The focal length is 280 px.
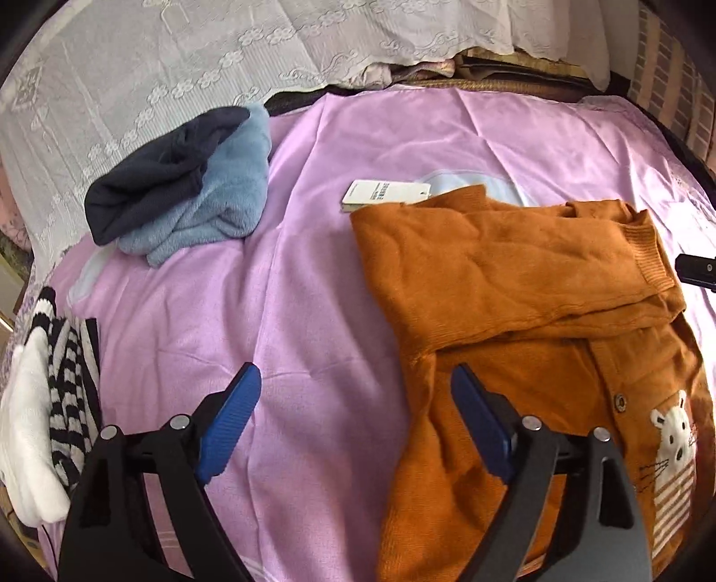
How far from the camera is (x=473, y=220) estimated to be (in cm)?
19.3

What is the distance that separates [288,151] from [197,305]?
256mm

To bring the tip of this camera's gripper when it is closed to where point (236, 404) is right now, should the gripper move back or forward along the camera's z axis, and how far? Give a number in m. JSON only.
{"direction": "back", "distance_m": 0.041}

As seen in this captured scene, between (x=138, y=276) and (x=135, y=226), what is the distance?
0.073m

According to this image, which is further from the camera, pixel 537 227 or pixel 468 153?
pixel 468 153

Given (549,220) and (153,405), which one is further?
(549,220)

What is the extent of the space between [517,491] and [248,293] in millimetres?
204

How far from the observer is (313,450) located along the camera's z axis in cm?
13.4

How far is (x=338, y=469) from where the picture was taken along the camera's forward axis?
0.415ft

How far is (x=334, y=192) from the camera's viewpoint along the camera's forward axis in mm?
274

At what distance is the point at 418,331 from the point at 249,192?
0.202m

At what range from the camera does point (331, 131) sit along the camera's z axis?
1.200ft

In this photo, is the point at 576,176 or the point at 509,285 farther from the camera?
the point at 576,176

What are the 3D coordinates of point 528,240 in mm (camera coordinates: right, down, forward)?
(132, -41, 176)

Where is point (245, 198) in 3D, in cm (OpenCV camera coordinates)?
(-10.4, -9.1, 23.4)

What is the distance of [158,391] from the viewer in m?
0.151

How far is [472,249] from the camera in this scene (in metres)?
0.182

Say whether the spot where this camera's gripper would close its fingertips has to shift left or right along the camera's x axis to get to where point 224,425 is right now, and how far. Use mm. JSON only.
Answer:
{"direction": "left", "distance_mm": 44}

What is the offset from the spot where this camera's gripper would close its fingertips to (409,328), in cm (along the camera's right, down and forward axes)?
(3.0, -1.6, 1.7)

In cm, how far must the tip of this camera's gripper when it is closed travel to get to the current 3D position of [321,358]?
4.3

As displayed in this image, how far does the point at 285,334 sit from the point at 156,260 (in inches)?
7.60

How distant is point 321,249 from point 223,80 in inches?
19.08

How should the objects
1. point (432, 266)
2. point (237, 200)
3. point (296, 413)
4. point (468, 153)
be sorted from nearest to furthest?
point (296, 413), point (432, 266), point (237, 200), point (468, 153)

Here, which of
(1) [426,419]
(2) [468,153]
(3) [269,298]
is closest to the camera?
(1) [426,419]

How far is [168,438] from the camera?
0.061m

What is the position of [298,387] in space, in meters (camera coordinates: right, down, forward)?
(-0.034, 0.057, 0.157)

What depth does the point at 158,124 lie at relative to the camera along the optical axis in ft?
1.250
